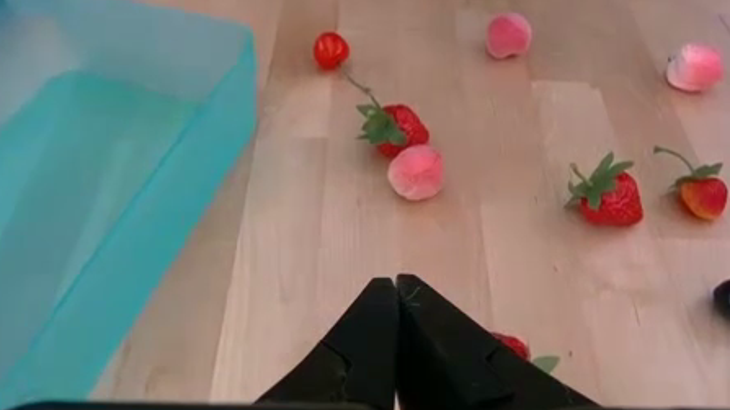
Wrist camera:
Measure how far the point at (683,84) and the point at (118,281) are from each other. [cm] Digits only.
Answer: 38.1
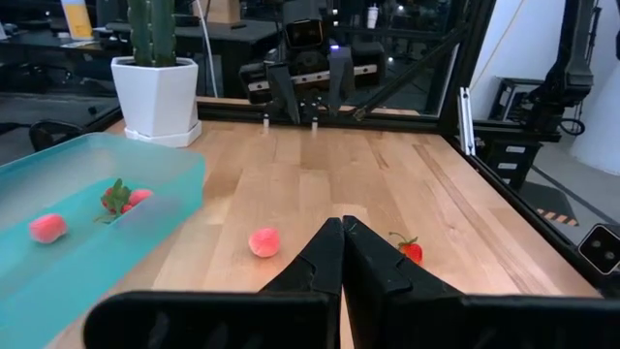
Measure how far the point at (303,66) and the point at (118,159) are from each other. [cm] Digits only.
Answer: 29.6
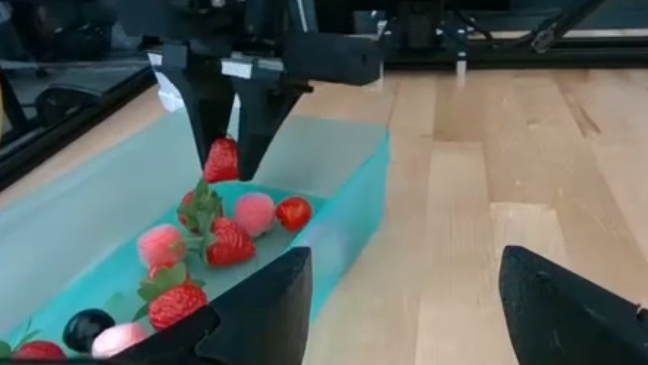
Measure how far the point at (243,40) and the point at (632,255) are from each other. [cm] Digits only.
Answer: 28.6
